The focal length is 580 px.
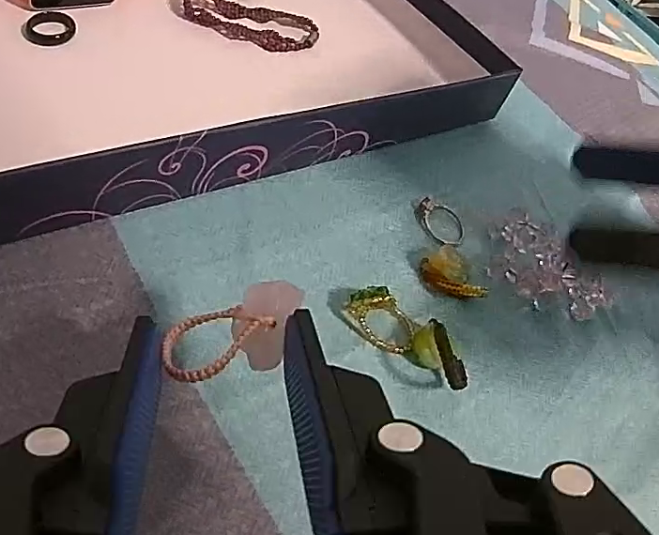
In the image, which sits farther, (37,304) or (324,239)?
(324,239)

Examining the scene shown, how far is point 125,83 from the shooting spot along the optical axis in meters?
0.207

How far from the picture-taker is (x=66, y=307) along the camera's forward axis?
0.150m

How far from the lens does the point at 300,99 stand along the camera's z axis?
0.237 m

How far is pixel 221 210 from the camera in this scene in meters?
0.190

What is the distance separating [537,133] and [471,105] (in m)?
0.059

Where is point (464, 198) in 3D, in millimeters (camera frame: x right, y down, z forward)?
(57, -27, 236)

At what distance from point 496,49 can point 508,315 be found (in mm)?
139

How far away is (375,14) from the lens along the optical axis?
310 mm

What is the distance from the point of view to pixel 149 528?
0.411 ft

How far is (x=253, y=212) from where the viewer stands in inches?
7.66

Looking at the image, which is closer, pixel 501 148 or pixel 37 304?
pixel 37 304

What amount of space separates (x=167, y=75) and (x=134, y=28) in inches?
1.44

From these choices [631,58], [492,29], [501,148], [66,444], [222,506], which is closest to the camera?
[66,444]

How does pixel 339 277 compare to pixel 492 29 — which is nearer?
pixel 339 277

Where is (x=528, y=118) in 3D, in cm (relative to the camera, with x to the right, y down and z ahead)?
(11.1, -7.7, 29.6)

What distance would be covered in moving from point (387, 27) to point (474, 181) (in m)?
0.118

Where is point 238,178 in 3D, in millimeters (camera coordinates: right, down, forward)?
(-31, -30, 195)

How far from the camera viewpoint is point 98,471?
0.075m

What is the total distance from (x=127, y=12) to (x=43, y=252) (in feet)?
0.455

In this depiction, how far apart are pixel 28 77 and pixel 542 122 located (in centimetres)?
25.9

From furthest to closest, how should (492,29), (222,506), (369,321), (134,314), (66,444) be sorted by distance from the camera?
(492,29) > (369,321) > (134,314) > (222,506) > (66,444)

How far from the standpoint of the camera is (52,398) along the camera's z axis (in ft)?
0.441
